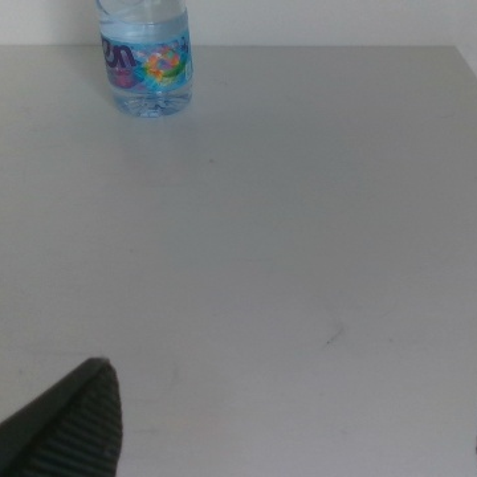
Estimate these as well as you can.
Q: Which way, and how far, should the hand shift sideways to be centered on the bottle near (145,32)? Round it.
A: Left: 10 cm
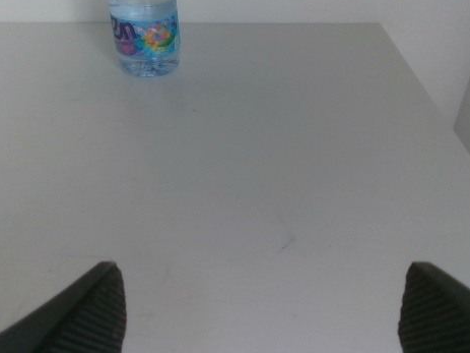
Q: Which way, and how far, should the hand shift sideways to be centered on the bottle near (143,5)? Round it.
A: Left: 10 cm
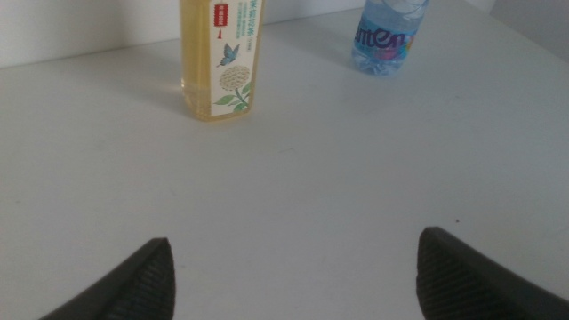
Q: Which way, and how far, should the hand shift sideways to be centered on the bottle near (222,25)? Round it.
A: Left: 5 cm
